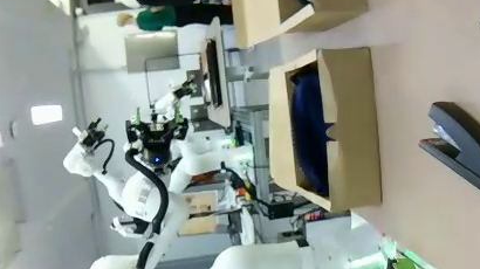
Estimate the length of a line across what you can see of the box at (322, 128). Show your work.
Real span ≈ 24.0 cm
Edges: (319, 50), (327, 209)
Apparent span = √((327 − 319)² + (209 − 50)²) = 159 px
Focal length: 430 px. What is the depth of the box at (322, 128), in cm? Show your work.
Depth = focal length × real span / apparent span = 430 × 24.0 / 159 = 64.9 cm
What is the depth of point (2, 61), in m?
3.00
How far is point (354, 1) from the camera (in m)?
0.58
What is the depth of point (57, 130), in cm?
426.3
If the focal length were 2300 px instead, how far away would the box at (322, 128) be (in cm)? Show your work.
Depth = focal length × real span / apparent span = 2300 × 24.0 / 159 = 347.2 cm
